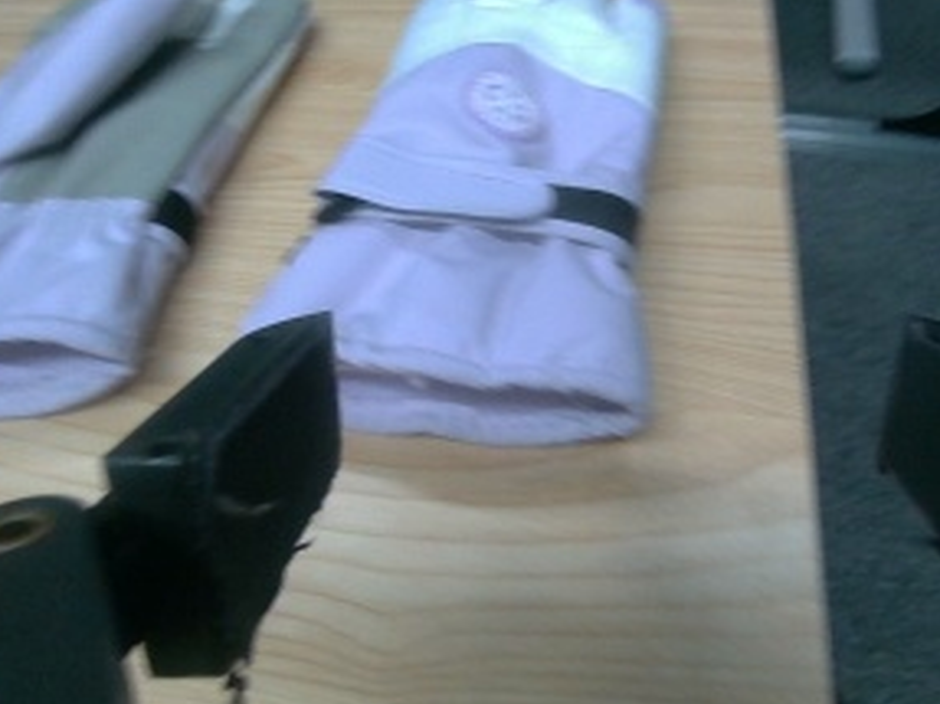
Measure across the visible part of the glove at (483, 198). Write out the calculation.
True size ≈ 9.5 cm
Endpoints: (318, 191), (639, 205)
Size in the image = √((639 - 318)² + (205 - 191)²) = 321 px
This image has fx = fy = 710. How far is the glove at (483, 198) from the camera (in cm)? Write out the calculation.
Depth = focal length · true size / size in the image = 710 · 9.5 / 321 = 21.0 cm
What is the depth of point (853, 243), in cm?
103.9
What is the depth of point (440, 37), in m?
0.260
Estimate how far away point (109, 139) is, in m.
0.248
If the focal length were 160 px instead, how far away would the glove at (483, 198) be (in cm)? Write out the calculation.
Depth = focal length · true size / size in the image = 160 · 9.5 / 321 = 4.7 cm
